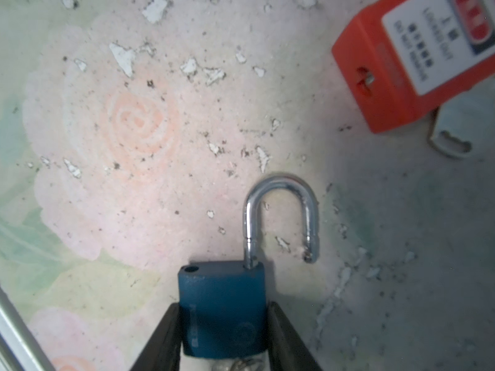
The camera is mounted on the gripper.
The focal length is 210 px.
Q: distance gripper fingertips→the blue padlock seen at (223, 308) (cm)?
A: 1.0cm
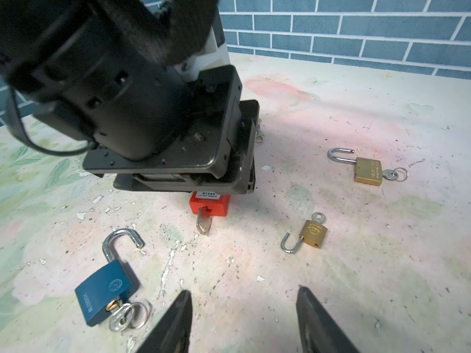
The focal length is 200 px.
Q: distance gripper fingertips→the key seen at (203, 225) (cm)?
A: 12.4cm
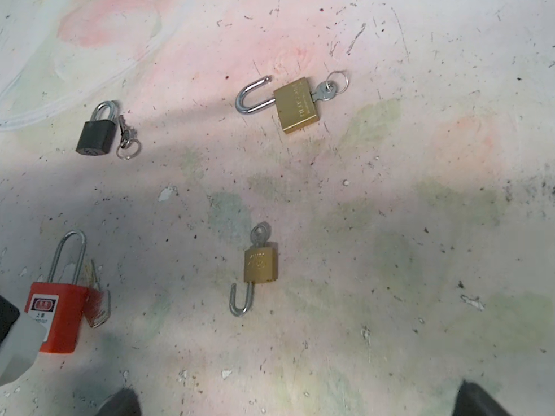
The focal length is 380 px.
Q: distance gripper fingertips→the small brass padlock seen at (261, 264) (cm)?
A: 15.1cm
